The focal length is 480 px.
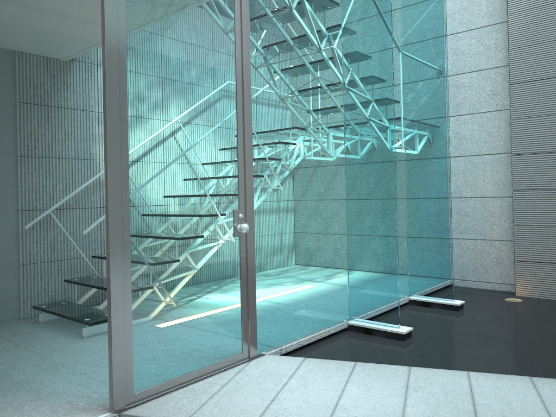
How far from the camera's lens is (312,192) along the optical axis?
3.05 metres

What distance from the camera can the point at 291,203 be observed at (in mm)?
2885

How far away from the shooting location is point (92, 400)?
2.10m

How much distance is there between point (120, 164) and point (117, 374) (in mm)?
868

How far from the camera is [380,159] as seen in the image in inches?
125

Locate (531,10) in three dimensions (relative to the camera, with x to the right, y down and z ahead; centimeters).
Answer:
(217, -156, 412)

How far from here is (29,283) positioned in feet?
11.9

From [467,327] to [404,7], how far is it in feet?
8.56

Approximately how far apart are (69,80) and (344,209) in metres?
2.44

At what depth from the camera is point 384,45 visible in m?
3.14

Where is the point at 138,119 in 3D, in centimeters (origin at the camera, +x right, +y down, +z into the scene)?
(-61, -32, 210)

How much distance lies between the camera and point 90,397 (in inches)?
83.9

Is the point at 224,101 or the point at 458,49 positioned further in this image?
the point at 458,49

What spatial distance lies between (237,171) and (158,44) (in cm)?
74

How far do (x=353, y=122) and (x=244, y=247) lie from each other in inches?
50.0

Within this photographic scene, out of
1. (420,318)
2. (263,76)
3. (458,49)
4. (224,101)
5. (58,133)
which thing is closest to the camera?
(224,101)

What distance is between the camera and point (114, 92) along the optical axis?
2.00 metres

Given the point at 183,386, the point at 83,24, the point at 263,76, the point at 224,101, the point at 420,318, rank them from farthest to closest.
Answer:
1. the point at 420,318
2. the point at 83,24
3. the point at 263,76
4. the point at 224,101
5. the point at 183,386

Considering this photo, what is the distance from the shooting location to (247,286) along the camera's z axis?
2582mm

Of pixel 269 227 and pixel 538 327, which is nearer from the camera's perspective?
pixel 269 227

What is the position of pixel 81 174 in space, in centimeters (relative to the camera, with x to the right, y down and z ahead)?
(-162, -14, 395)

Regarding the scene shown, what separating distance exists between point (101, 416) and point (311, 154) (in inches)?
72.5

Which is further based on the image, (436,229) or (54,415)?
(436,229)
